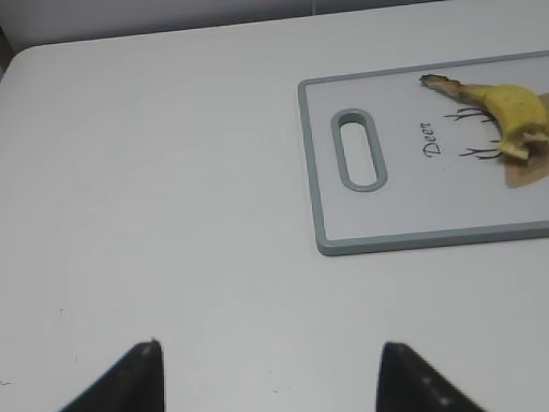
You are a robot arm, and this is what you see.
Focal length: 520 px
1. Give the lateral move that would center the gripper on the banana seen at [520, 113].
21.4 centimeters right
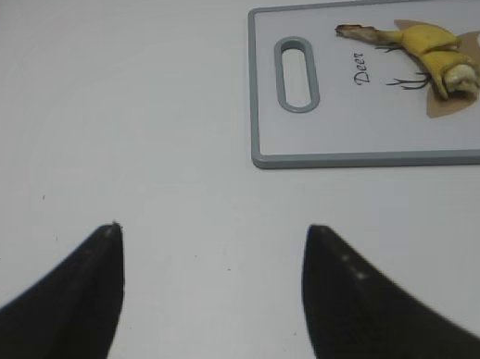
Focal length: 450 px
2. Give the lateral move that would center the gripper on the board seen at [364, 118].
14.6 centimeters right
